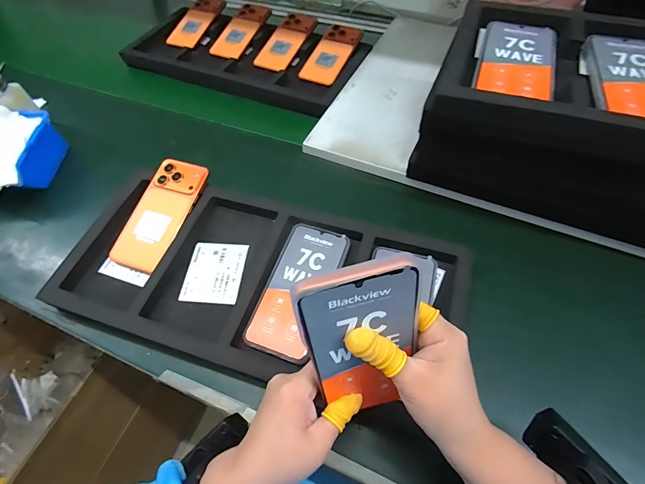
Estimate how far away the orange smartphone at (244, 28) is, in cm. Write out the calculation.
Opposite edges: (259, 5), (221, 57)
True size parallel to the image plane ≈ 13.9 cm
Size in the image = √((259 − 221)² + (57 − 5)²) = 64 px
Focal length ≈ 340 px
Depth = focal length × true size / size in the image = 340 × 13.9 / 64 = 73.8 cm
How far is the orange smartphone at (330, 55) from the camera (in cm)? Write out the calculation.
Opposite edges: (348, 27), (312, 82)
True size parallel to the image plane ≈ 13.2 cm
Size in the image = √((348 − 312)² + (82 − 27)²) = 66 px
Depth = focal length × true size / size in the image = 340 × 13.2 / 66 = 68.0 cm
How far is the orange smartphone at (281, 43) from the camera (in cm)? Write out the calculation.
Opposite edges: (305, 15), (266, 69)
True size parallel to the image plane ≈ 13.9 cm
Size in the image = √((305 − 266)² + (69 − 15)²) = 67 px
Depth = focal length × true size / size in the image = 340 × 13.9 / 67 = 70.5 cm
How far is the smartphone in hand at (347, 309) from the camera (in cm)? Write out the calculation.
Opposite edges: (365, 261), (365, 408)
True size parallel to the image plane ≈ 10.4 cm
Size in the image = 408 − 261 = 147 px
Depth = focal length × true size / size in the image = 340 × 10.4 / 147 = 24.1 cm
